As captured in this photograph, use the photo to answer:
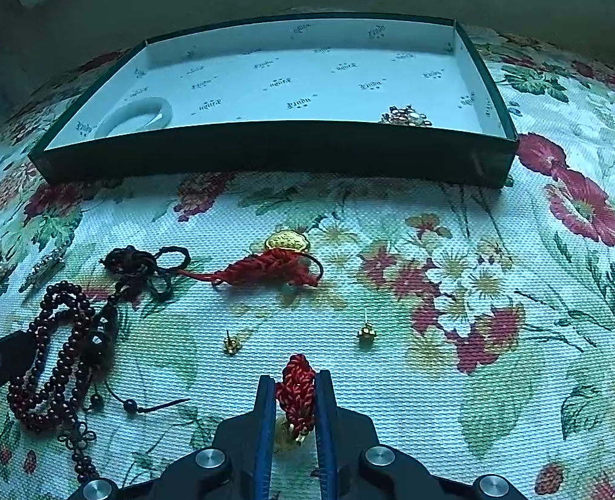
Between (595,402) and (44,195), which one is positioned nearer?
(595,402)

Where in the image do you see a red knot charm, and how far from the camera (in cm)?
(297,389), 11.1 cm

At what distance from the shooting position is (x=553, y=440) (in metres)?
0.109

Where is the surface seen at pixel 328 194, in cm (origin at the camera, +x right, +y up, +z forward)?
(1.1, 3.0, 20.0)

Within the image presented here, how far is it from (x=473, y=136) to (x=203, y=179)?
157 millimetres

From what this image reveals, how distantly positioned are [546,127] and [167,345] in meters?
0.294

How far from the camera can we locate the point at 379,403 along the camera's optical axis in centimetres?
12.9

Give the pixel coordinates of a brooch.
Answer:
[406, 117]

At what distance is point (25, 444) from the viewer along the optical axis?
0.409 feet

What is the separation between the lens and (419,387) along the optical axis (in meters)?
0.131

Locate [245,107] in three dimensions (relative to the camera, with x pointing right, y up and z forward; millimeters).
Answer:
(-46, 110, 267)

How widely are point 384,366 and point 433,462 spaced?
0.141 ft

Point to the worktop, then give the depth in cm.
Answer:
(563, 313), 14.2 cm

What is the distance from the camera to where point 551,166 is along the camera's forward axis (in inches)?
8.00

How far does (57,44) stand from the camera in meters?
0.541

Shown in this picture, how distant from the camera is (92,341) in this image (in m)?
0.144

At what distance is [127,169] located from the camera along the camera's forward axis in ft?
0.751

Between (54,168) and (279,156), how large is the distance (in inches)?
7.03

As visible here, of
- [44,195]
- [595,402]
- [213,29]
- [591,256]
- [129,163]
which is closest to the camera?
[595,402]

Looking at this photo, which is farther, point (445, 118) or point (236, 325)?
point (445, 118)
